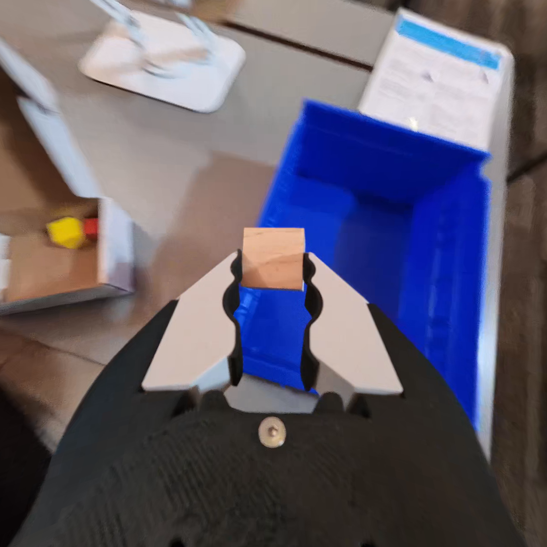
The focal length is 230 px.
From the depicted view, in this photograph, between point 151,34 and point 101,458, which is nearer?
point 101,458

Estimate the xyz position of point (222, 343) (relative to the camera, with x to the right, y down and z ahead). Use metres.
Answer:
(-0.017, 0.023, 0.075)

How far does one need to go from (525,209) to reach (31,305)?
6.228ft

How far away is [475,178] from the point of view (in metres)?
0.252

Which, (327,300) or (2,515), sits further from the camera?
(2,515)

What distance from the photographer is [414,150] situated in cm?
26.7

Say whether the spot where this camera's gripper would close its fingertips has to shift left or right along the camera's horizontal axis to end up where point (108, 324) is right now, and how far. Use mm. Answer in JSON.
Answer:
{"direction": "left", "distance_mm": 198}

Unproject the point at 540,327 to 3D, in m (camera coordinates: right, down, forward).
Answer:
(1.229, 0.250, 1.055)

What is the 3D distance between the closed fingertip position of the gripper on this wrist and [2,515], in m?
0.367

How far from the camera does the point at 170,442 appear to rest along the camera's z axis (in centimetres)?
4.8

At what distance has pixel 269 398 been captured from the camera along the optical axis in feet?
0.867

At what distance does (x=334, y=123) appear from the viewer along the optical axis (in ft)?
0.859

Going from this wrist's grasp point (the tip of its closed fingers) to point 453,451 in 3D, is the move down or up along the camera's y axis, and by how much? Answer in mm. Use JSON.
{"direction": "down", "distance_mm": 53}

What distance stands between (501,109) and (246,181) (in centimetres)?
47.6

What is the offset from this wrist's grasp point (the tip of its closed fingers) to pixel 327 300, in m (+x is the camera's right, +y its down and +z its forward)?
(0.022, 0.025, -0.059)

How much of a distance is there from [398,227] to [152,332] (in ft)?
1.143

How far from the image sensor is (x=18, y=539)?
4.0 centimetres

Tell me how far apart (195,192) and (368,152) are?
236 millimetres

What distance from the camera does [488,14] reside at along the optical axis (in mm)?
1629

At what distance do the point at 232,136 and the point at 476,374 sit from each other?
0.411 meters

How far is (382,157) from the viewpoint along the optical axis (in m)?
0.284

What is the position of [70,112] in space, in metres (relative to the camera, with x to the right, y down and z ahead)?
(-0.309, -0.244, 0.349)

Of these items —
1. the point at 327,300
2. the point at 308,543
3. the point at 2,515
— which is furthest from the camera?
the point at 2,515

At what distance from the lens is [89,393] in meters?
0.061

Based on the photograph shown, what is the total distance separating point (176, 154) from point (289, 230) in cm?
29.5

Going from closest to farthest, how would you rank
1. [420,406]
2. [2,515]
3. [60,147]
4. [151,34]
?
[420,406] → [60,147] → [2,515] → [151,34]

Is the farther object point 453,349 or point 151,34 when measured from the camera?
point 151,34
